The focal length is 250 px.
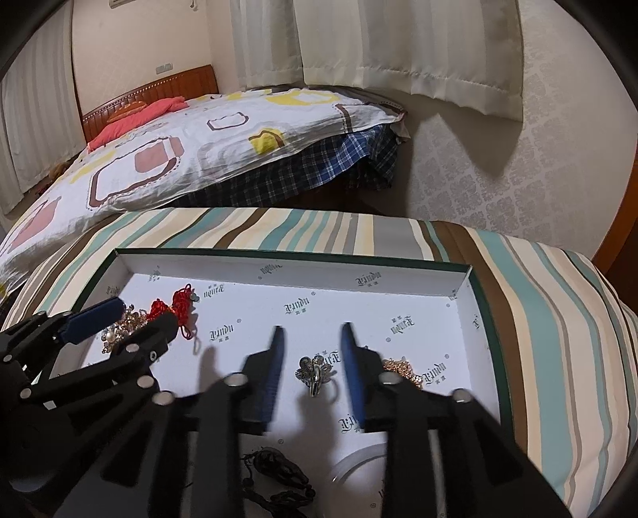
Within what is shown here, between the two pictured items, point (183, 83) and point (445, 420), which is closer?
point (445, 420)

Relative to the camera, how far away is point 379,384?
7.5cm

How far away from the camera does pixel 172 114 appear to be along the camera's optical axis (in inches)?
44.93

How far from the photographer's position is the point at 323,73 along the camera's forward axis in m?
0.692

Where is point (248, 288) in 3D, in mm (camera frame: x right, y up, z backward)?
(-51, -12, -194)

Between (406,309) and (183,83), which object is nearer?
(406,309)

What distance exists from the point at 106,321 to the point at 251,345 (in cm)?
10.8

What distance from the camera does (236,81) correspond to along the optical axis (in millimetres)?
1531

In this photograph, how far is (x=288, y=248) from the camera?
22.0 cm

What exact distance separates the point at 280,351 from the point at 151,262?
0.581 ft

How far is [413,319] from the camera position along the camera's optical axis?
0.164m

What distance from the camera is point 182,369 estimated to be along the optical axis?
0.146 m

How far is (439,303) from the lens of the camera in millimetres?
171

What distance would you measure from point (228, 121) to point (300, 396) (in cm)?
68.0

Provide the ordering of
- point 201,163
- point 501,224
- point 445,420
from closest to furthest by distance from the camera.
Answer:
point 445,420, point 201,163, point 501,224

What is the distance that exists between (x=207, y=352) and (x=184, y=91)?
102.10 inches

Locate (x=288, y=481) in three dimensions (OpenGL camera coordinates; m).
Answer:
(-0.011, -0.105, -0.089)

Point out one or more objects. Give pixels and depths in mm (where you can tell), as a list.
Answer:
- box (482, 319): 129 mm
- white bangle (359, 458)
- dark pendant (274, 466): 94 mm
- silver ring (316, 373)
- striped cushion (558, 319)
